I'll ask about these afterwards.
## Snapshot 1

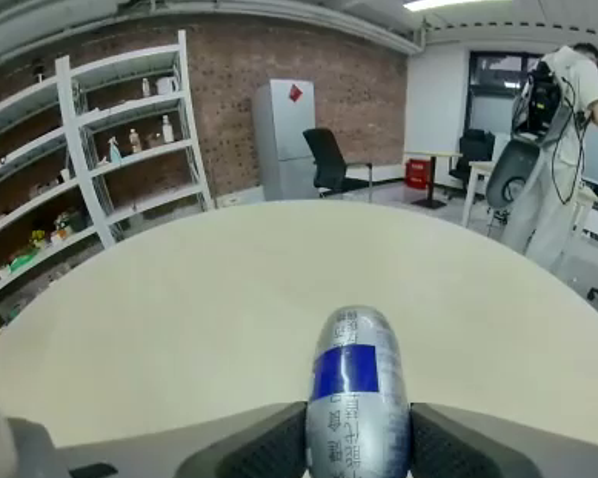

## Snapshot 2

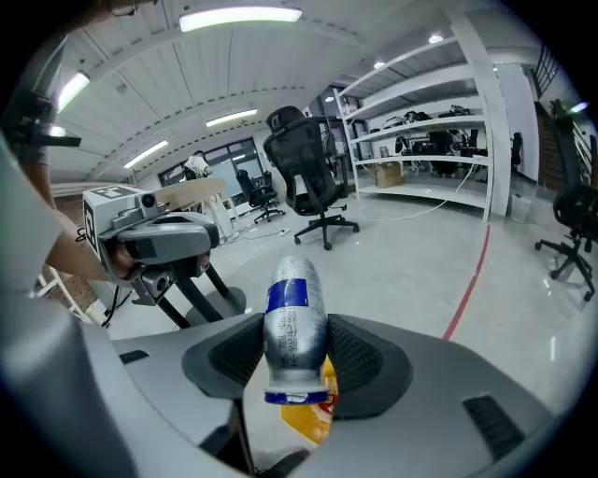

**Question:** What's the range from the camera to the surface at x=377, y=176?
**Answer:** 6.7 ft

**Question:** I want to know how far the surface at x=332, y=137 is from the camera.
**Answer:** 7.0 ft

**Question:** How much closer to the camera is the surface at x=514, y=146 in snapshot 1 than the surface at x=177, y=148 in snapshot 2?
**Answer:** 7.1 ft

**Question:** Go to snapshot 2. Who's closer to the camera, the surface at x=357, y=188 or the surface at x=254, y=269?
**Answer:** The surface at x=254, y=269

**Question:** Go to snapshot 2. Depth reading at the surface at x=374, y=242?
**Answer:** 3.8 ft

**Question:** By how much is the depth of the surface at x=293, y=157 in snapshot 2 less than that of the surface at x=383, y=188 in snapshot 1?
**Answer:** 10.1 ft

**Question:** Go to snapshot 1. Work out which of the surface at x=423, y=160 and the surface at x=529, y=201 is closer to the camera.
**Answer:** The surface at x=529, y=201

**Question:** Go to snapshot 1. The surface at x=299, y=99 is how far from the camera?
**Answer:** 8.3 ft

